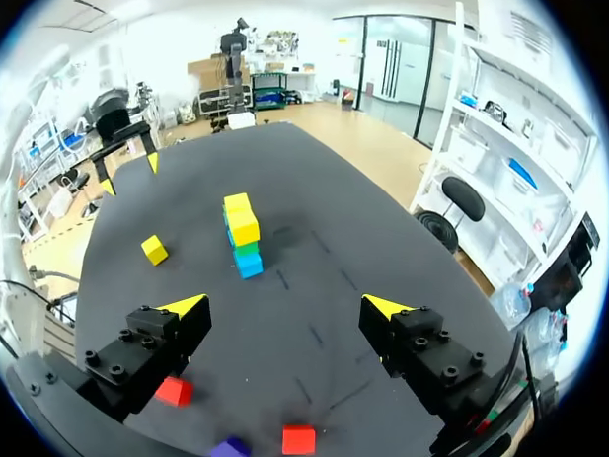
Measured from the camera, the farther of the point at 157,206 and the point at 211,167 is the point at 211,167.
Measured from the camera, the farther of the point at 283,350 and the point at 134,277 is the point at 134,277.
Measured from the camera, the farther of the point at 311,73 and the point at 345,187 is the point at 311,73.
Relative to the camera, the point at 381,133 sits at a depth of 3000 millimetres.
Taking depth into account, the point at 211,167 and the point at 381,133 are 3247 millimetres apart.
